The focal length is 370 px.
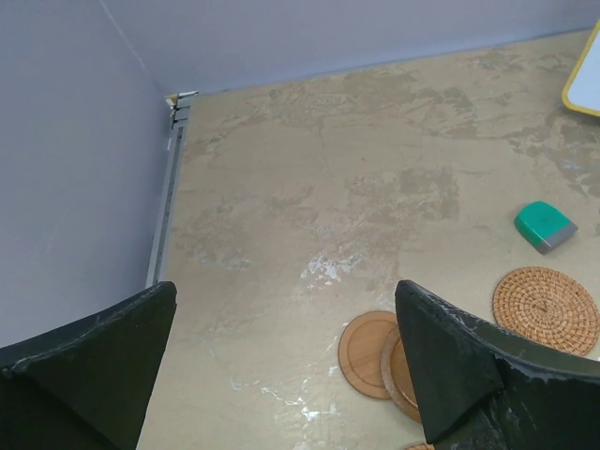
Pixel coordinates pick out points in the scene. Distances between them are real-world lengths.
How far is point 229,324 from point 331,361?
0.130 meters

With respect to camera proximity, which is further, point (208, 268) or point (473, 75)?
point (473, 75)

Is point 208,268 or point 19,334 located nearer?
point 19,334

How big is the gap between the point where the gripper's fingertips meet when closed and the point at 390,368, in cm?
26.5

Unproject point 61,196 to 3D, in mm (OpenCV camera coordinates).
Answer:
(-270, -35, 401)

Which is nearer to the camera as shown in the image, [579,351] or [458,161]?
[579,351]

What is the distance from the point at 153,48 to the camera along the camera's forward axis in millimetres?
590

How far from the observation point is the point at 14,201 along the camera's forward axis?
34.4 centimetres

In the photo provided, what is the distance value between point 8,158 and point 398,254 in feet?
1.371

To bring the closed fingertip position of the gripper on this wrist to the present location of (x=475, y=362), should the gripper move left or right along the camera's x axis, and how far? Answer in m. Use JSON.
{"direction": "right", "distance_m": 0.047}

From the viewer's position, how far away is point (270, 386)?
0.395m

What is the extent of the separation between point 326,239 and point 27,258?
0.319 metres

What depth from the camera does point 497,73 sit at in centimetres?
54.5

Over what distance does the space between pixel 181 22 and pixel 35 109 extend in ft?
0.900

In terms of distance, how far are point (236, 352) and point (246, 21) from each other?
482 mm

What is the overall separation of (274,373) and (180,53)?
20.59 inches

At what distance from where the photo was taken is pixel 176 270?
484mm

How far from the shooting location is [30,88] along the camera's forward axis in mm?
377

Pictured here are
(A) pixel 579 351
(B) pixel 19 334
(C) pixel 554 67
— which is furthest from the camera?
(C) pixel 554 67

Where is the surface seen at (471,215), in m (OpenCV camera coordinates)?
(0.204, -0.016, 0.446)

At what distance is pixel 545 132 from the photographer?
0.481 m

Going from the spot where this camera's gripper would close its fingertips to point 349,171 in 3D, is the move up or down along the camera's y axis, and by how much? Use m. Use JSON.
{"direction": "up", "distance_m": 0.104}

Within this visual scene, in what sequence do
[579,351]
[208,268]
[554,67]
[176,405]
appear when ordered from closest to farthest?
1. [579,351]
2. [176,405]
3. [208,268]
4. [554,67]

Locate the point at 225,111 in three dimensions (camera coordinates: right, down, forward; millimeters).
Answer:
(-133, -197, 613)

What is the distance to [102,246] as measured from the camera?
1.497 feet

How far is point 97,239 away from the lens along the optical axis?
0.450 metres

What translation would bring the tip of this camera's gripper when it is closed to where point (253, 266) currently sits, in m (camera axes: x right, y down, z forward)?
(-0.057, 0.024, 0.319)
